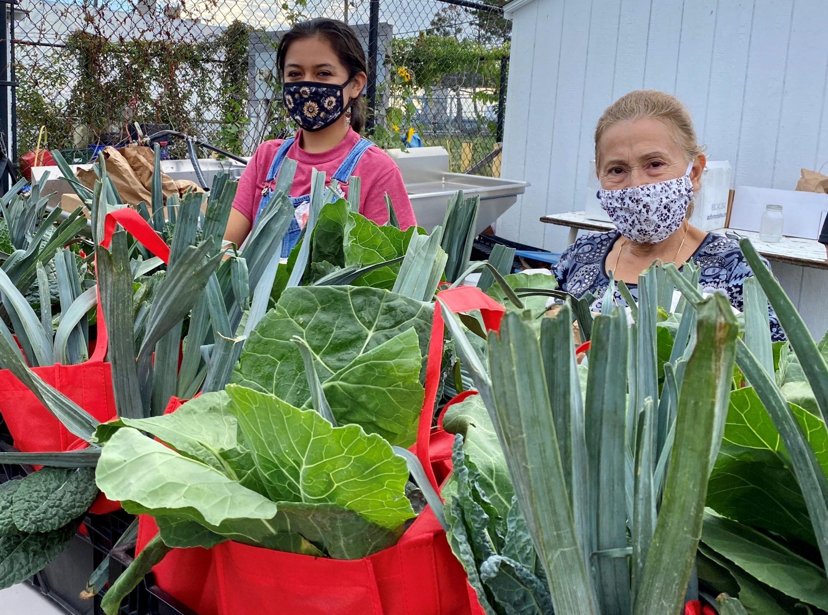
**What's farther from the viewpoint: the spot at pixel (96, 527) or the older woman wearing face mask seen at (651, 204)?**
The older woman wearing face mask seen at (651, 204)

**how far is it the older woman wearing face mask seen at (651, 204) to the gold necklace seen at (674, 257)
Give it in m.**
Around 0.15 meters

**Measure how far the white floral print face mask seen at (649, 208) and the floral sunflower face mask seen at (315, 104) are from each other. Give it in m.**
Around 0.86 meters

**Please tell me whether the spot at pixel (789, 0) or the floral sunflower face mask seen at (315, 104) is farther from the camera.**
The spot at pixel (789, 0)

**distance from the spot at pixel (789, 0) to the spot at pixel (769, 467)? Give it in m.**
Around 2.94 meters

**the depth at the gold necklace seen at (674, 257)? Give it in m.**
Around 2.41 meters

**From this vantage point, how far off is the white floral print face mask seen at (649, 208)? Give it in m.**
Around 2.33 meters

